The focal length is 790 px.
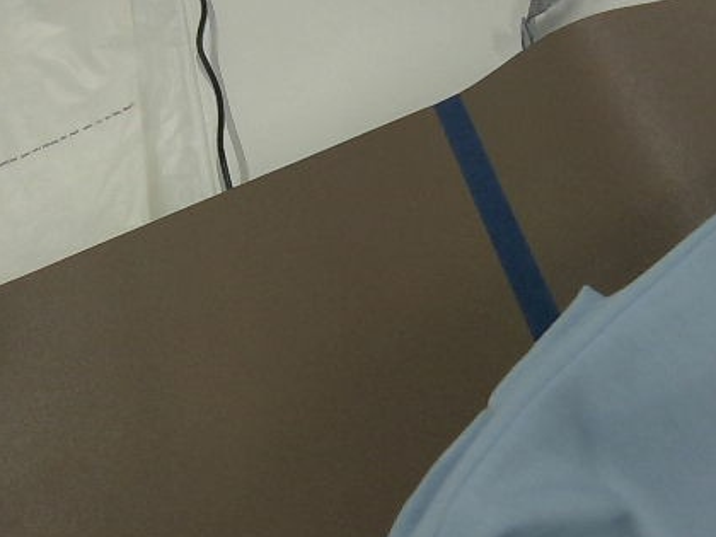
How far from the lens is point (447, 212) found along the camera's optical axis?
267 mm

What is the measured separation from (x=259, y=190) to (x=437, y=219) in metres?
0.070

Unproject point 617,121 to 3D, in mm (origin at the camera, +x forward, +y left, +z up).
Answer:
(261, -85, 48)

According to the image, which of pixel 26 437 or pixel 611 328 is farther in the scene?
pixel 26 437

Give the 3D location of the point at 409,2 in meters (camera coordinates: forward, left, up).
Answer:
(0.448, -0.030, 0.153)

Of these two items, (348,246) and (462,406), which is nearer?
(462,406)

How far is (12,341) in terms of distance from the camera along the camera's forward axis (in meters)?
0.301

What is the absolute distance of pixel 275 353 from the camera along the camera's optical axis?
0.265 m

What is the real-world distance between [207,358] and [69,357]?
0.057 m

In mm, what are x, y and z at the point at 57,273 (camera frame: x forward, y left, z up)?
(307, 117, -2)

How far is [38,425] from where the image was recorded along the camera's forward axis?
28.2cm

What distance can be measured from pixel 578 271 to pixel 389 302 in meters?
0.060

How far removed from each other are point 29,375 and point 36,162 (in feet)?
0.774

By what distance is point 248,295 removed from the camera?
27.7 cm

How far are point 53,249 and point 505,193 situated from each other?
11.56 inches

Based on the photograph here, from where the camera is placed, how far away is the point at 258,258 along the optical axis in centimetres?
28.2

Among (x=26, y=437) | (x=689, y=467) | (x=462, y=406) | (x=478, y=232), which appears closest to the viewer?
(x=689, y=467)

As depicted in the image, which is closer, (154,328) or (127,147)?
(154,328)

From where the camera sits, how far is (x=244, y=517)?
246mm

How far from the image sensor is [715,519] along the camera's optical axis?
0.204m

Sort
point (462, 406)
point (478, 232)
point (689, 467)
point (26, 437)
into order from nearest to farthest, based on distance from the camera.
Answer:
point (689, 467) → point (462, 406) → point (478, 232) → point (26, 437)

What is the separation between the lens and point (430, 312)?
254 millimetres
